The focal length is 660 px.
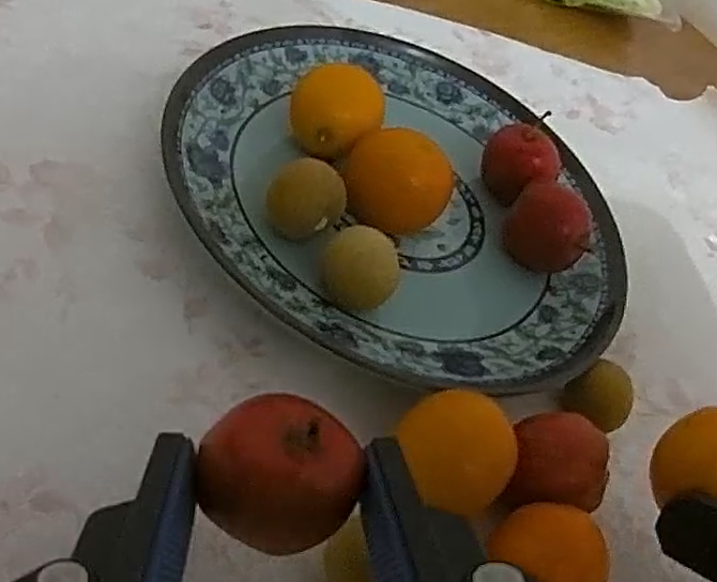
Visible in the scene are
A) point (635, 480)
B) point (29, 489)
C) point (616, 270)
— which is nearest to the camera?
point (29, 489)

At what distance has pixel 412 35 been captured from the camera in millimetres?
338

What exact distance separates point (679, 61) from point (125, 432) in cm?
54.4

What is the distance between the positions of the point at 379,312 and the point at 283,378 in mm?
37

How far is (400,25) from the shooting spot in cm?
34.2

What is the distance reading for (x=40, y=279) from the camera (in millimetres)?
168

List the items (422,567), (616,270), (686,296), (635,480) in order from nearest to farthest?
(422,567) < (635,480) < (616,270) < (686,296)

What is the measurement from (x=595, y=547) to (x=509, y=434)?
0.036m

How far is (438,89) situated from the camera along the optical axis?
0.282m

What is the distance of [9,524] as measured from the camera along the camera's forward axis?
12.7 centimetres

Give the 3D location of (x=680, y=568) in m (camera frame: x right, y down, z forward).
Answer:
(0.109, 0.090, 0.185)

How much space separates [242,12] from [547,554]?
0.272 meters

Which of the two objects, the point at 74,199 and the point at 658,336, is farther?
the point at 658,336

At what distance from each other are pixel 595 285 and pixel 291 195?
0.118 m

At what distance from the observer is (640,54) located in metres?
0.472

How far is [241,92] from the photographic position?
9.24 inches

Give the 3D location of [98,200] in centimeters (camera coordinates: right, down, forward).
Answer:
(-8.1, -2.8, 19.3)

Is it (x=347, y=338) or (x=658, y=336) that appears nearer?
(x=347, y=338)

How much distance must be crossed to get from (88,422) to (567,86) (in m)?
0.322

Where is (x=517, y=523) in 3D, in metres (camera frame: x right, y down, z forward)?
(0.038, 0.054, 0.145)

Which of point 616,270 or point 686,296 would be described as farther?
point 686,296

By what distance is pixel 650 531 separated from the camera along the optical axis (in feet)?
0.624

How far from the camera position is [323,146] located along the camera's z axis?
0.713ft
